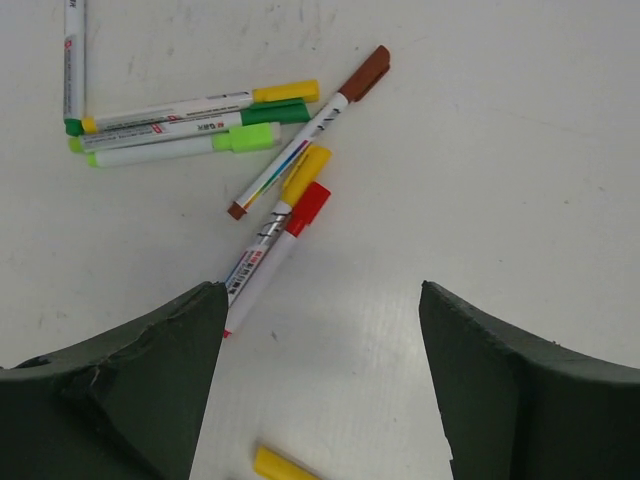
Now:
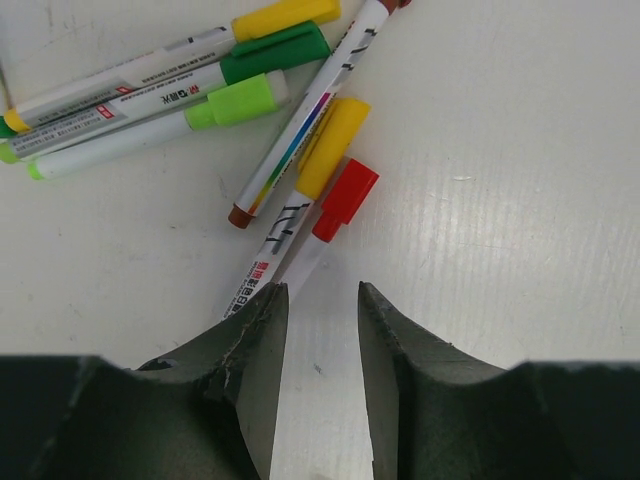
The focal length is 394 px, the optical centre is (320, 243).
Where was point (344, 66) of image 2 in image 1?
[318, 126]
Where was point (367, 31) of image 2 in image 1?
[334, 109]
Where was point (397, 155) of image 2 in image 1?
[346, 187]
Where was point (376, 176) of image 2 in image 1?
[329, 193]
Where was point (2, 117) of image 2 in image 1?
[80, 121]
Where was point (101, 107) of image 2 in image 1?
[154, 125]
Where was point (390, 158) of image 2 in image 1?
[341, 188]
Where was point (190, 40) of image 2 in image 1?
[224, 96]
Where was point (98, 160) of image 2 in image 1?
[141, 159]
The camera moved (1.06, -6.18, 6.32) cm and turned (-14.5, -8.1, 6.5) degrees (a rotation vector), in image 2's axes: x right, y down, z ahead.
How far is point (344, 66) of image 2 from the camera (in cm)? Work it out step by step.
In image 1: (318, 126)
Lens distortion: small
Corrected for the turn = (318, 126) rotated by (14.5, 8.1, -6.5) degrees = (356, 2)
Shift in y = 2 - 66 = -64 px
Pixels from centre = 2 - 243 = -241 px
Depth = (focal length * move down - pixels from centre * move ahead) / shift = (394 * (-6.18) - (-241) * 6.32) / (-64) = (-2434.92 - (-1523.12)) / (-64) = -911.8 / (-64) = 14.2 cm
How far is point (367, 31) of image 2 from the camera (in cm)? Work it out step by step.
In image 1: (334, 109)
Lens distortion: small
Corrected for the turn = (334, 109) rotated by (14.5, 8.1, -6.5) degrees = (372, -23)
Shift in y = -23 - 31 = -54 px
Pixels from centre = -23 - 243 = -266 px
Depth = (focal length * move down - pixels from centre * move ahead) / shift = (394 * (-6.18) - (-266) * 6.32) / (-54) = (-2434.92 - (-1681.12)) / (-54) = -753.8 / (-54) = 14.0 cm
